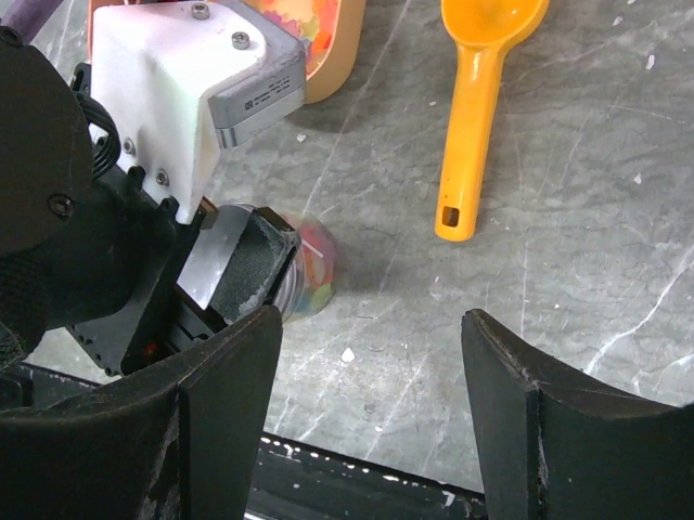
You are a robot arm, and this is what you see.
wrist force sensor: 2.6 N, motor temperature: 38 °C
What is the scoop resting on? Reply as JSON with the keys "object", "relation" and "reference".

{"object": "scoop", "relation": "on", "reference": "grey marble-patterned surface"}

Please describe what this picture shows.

A robot arm reaches in from the left by a clear container on a grey marble-patterned surface, with a yellow-orange scoop and a peach-coloured container of colourful pieces near the top and dark gripper fingers at the bottom.

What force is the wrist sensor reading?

2.6 N

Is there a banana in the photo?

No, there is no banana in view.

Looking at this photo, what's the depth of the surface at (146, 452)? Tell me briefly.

7.1 centimeters from the camera.

